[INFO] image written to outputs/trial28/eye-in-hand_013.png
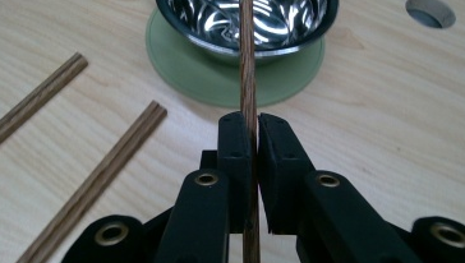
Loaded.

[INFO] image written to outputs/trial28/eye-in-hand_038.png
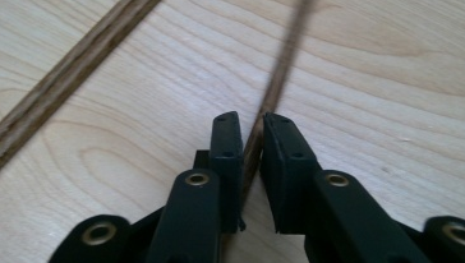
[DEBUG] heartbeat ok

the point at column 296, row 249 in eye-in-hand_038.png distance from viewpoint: 102 millimeters
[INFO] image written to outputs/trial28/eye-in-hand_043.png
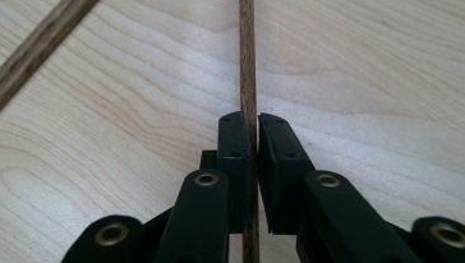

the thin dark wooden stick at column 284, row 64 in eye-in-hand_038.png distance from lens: 131 millimeters
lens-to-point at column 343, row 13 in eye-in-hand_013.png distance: 279 millimeters
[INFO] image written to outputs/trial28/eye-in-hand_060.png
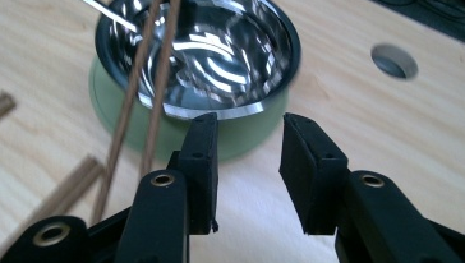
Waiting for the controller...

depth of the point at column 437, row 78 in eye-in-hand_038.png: 132 millimeters
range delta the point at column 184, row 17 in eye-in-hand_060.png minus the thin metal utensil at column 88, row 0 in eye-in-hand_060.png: 52 millimeters
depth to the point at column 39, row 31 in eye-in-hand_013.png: 244 millimeters
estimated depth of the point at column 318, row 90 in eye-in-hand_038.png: 127 millimeters
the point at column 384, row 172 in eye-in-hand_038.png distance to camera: 114 millimeters
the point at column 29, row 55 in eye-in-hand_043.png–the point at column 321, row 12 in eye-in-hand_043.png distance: 160 millimeters
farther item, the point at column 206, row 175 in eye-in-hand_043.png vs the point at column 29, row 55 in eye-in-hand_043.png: the point at column 29, row 55 in eye-in-hand_043.png
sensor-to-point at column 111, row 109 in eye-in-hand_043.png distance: 139 millimeters
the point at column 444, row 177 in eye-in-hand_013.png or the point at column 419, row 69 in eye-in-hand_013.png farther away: the point at column 419, row 69 in eye-in-hand_013.png
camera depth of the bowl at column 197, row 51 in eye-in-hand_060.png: 230 millimeters
